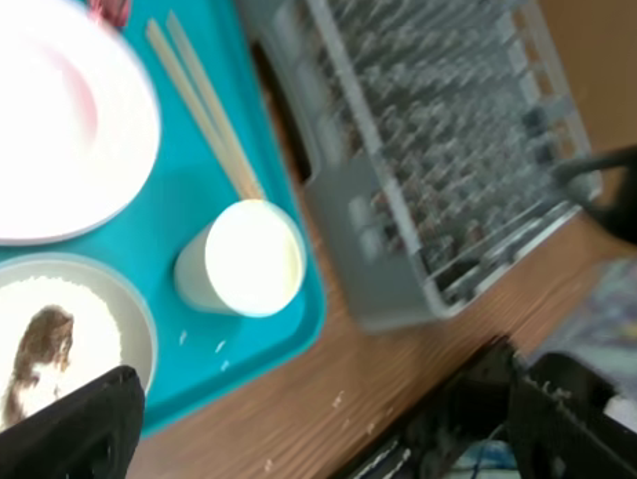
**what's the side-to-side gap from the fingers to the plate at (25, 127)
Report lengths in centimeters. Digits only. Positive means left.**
+21.0

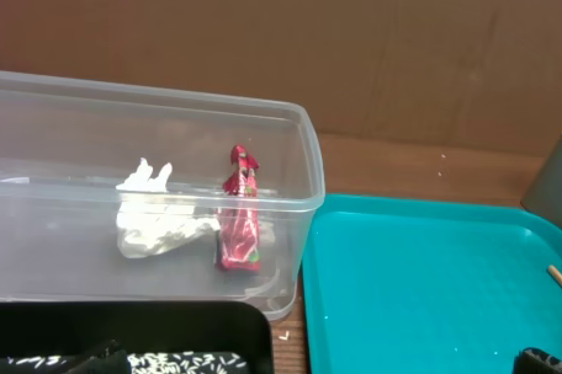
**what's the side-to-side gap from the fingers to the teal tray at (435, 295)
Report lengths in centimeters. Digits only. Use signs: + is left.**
-10.0

